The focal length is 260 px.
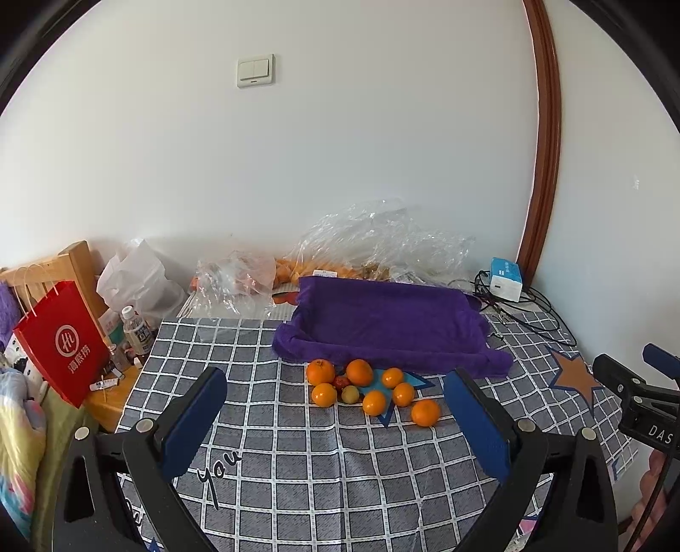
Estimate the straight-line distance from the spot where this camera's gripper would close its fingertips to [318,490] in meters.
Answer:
0.214

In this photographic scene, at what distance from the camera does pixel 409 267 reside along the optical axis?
59.0 centimetres

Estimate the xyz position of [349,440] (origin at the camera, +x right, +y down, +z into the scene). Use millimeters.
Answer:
(17, 183, 292)

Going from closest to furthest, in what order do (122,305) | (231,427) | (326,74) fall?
(231,427), (326,74), (122,305)

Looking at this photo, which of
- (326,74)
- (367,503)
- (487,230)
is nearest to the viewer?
(367,503)

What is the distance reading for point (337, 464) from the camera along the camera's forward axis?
0.260 m

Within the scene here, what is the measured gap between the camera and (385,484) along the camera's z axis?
24.0 centimetres

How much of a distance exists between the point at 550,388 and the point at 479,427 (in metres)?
0.431

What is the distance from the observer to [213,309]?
0.472 metres

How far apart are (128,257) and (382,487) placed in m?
0.658

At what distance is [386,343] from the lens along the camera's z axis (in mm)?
443

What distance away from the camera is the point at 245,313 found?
1.576 feet

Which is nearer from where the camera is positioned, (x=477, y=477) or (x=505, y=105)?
(x=477, y=477)

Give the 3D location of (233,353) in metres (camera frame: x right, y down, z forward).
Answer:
(-0.174, 0.100, 0.414)

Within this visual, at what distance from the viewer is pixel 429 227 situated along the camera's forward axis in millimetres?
632

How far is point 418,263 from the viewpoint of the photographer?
24.09 inches

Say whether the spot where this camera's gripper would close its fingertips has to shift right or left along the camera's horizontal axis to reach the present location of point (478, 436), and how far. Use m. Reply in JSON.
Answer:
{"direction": "right", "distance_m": 0.051}

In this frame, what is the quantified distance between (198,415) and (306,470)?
240mm

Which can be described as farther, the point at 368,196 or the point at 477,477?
the point at 368,196

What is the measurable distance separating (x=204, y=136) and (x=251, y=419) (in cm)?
61.8

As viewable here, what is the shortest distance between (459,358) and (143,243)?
0.706 metres

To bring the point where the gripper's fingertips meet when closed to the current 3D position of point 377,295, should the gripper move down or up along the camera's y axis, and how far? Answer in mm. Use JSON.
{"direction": "up", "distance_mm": 33}

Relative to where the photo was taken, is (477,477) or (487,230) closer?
(477,477)

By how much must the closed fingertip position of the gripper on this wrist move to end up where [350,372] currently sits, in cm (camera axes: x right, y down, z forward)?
(2.1, 7.6, 23.2)

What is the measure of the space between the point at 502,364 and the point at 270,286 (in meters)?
0.452

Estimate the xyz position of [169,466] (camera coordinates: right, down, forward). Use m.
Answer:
(-0.050, 0.052, 0.054)

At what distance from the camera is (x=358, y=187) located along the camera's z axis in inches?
23.20
